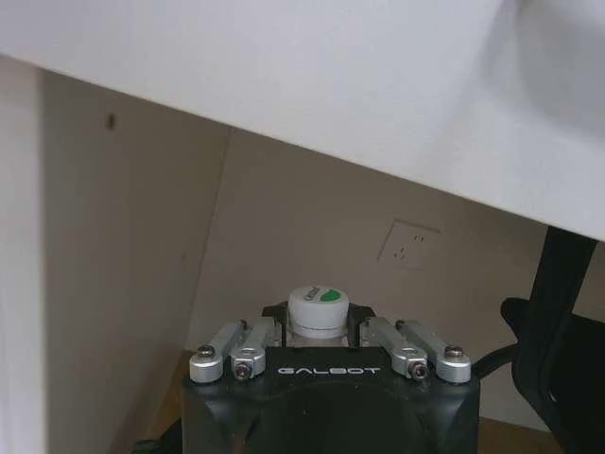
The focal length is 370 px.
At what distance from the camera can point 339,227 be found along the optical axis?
638 millimetres

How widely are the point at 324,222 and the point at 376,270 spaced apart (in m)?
0.134

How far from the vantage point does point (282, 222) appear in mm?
633

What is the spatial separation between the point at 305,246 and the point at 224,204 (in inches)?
6.16

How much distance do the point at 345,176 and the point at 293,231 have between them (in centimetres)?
12.8

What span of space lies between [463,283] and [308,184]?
349 millimetres

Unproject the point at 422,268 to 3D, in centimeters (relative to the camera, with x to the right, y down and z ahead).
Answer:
(22.4, 6.9, 67.5)

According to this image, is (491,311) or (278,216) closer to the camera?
(278,216)

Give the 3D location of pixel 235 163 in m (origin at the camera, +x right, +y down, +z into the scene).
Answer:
(-0.102, -0.108, 0.595)

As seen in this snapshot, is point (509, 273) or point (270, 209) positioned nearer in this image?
point (270, 209)

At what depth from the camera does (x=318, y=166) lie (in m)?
0.604

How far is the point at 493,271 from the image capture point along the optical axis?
0.687m

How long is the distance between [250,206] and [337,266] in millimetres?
189

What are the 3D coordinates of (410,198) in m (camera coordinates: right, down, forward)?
(0.190, -0.054, 0.629)

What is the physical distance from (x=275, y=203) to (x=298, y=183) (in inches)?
2.00

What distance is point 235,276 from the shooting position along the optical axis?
2.197ft

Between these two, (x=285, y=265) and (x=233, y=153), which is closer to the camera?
(x=233, y=153)

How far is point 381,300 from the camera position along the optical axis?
27.39 inches

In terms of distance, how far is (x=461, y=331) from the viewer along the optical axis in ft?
2.383

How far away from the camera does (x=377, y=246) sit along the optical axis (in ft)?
2.145

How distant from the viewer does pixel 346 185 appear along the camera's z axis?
0.615 metres
